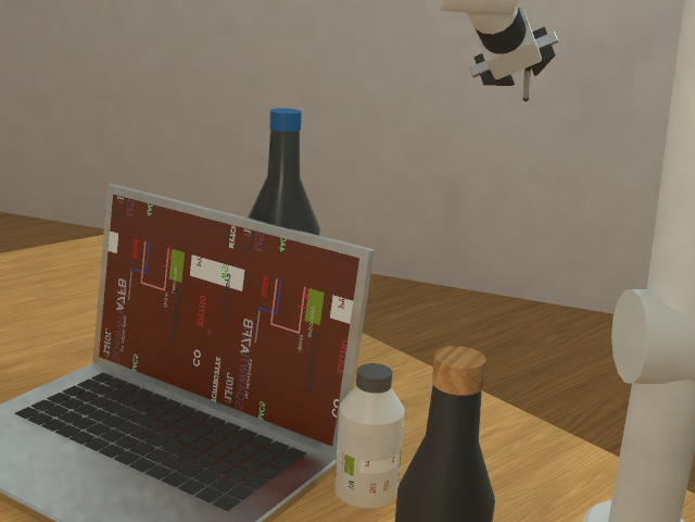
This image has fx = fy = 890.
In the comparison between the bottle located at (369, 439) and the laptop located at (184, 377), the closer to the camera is the bottle.
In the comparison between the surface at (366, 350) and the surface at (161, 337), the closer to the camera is the surface at (161, 337).
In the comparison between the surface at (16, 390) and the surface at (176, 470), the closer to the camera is the surface at (176, 470).
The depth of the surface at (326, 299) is 0.806 metres.
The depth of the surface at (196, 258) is 0.883 metres.
